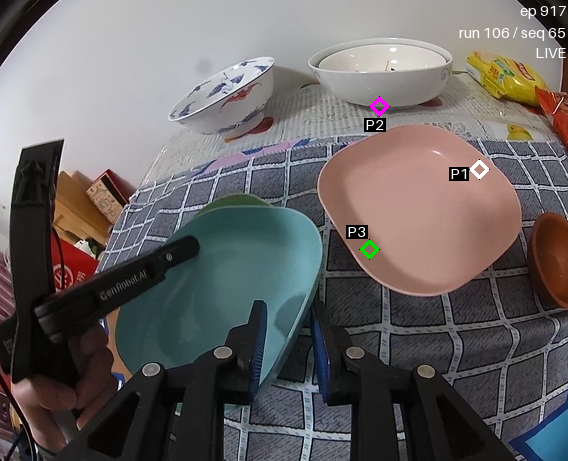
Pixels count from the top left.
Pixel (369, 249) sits 14.9 cm from the camera.
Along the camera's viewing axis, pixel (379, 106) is 23.5 cm out.
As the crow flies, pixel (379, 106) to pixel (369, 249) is 19.1 cm.
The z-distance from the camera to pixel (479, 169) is 13.8 cm.
